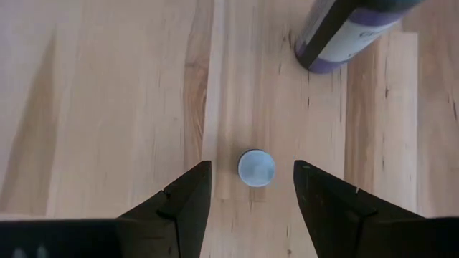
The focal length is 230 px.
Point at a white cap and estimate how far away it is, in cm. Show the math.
Position in the image: (257, 164)
Endpoints: (238, 168), (275, 168)
Size in pixels = 275 - 238 = 37 px
Real size ≈ 1.8 cm
Distance from the camera = focal length * real size / size in pixels = 230 * 1.8 / 37 = 11.2 cm
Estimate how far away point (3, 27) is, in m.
0.152
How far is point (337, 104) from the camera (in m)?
0.143
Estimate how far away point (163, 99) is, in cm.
14.6
